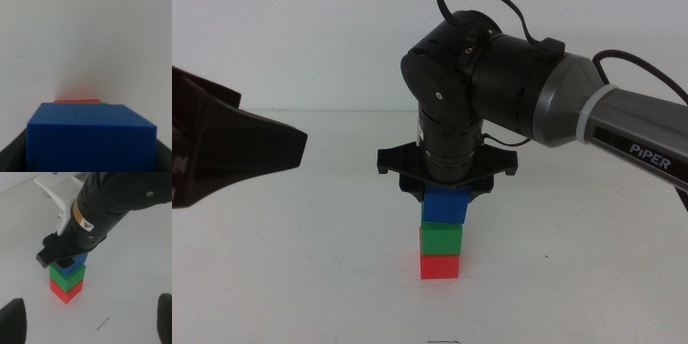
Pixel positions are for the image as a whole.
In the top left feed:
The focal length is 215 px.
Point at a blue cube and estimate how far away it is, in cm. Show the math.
Pixel: (91, 138)
Edges: (27, 137), (155, 137)
Size in pixels = 155 - 27 = 128 px
Actual size ≈ 5.4 cm
Depth = focal length · actual size / size in pixels = 215 · 5.4 / 128 = 9.1 cm
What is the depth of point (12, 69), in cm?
23.8
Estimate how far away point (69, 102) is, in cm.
23.7
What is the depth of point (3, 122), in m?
0.238
